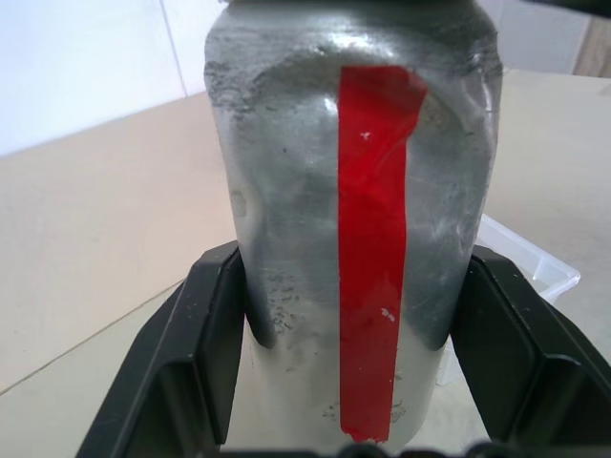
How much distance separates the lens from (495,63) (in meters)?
0.061

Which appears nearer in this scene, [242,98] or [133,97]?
[242,98]

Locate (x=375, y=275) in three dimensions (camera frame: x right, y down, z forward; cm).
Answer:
(1.2, 0.8, 6.7)

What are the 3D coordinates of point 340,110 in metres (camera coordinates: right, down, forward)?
(0.005, -0.019, 0.058)

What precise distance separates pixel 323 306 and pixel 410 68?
0.044m

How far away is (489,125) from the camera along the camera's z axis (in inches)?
2.44

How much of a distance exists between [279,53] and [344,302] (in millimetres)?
44

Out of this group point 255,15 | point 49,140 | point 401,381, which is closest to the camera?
point 255,15

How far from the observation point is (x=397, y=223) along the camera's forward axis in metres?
0.063

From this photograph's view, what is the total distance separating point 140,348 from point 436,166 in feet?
0.189

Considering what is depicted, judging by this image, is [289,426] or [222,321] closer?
[222,321]

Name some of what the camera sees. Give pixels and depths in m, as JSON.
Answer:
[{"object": "jar", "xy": [353, 200], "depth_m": 0.061}]

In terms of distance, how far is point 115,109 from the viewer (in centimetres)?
56.6

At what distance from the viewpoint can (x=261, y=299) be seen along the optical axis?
7.7 cm

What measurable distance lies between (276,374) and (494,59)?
76 mm

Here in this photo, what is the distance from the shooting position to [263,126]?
0.199ft

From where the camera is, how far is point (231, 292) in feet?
0.258

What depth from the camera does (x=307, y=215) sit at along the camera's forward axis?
63 mm
